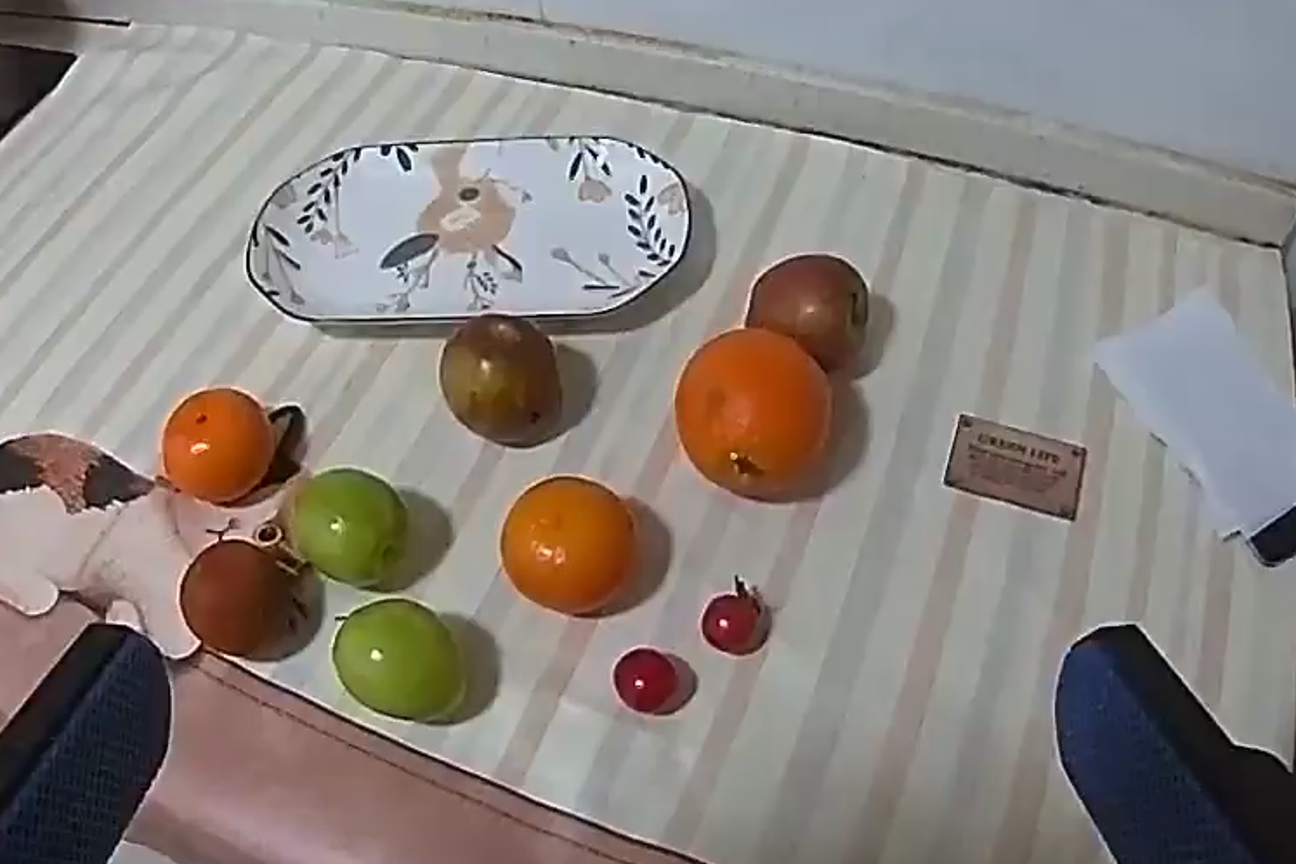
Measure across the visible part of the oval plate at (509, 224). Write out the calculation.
True span ≈ 27.9 cm
Edge pixels: (250, 236), (688, 226)
Span in pixels = √((688 - 250)² + (236 - 226)²) = 438 px
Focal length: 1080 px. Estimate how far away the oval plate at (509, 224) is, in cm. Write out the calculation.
Distance from the camera = focal length × true span / span in pixels = 1080 × 27.9 / 438 = 68.8 cm
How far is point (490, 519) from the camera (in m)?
0.542
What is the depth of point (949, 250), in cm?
64.7
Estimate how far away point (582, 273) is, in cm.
64.3
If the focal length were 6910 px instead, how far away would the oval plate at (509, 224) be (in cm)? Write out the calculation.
Distance from the camera = focal length × true span / span in pixels = 6910 × 27.9 / 438 = 440.2 cm
